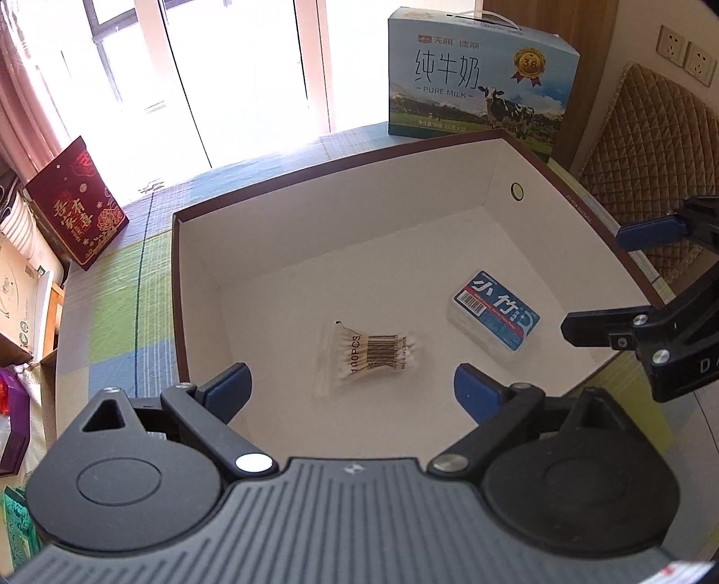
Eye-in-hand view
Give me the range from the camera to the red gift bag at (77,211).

0.319 m

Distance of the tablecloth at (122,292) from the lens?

0.350 m

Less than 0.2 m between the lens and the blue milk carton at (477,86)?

No

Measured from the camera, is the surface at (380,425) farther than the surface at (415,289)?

No

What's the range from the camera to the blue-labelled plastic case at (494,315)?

0.280 m

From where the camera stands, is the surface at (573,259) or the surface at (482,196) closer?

The surface at (573,259)

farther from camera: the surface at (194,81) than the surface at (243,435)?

Yes

